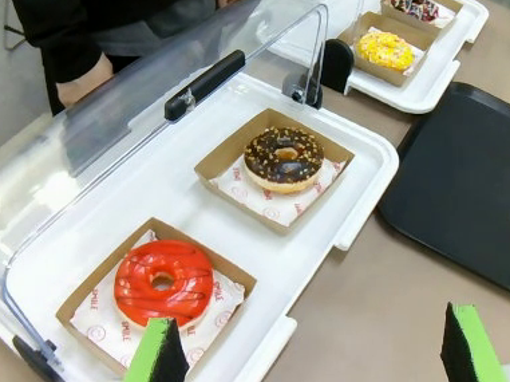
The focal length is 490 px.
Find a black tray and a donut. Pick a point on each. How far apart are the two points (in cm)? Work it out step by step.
Black tray: at (485, 186), depth: about 60.9 cm
Donut: at (163, 280), depth: about 43.8 cm
Gap in the image plane: about 39.0 cm
Depth gap = 60.9 - 43.8 = 17.1 cm
Straight-line distance = sqrt(gap in the image plane^2 + depth gap^2) = sqrt(39.0^2 + 17.1^2) = 42.6 cm
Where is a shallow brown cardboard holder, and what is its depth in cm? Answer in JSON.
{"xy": [229, 268], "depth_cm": 45.8}
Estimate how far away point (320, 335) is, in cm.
45.2
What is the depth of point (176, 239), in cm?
47.7
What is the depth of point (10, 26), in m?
2.211
